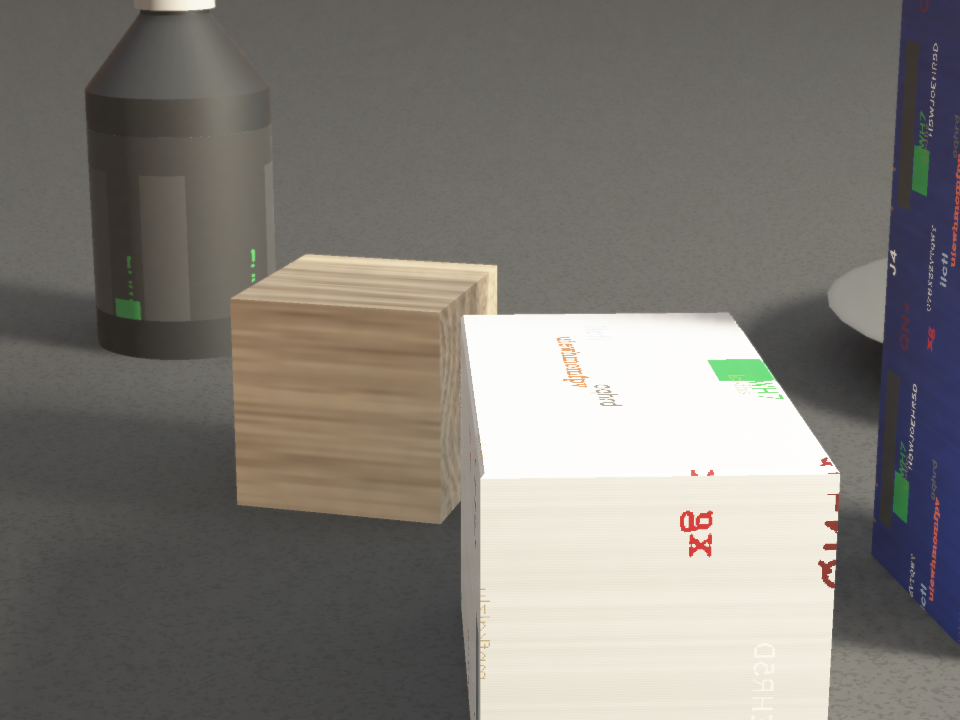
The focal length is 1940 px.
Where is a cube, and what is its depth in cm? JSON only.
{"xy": [353, 385], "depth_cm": 55.5}
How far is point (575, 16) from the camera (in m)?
2.073
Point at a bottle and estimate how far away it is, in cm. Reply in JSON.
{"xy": [177, 183], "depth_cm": 71.3}
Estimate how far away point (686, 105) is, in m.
1.405
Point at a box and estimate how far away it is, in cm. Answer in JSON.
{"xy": [639, 524], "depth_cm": 36.4}
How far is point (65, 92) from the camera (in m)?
1.474
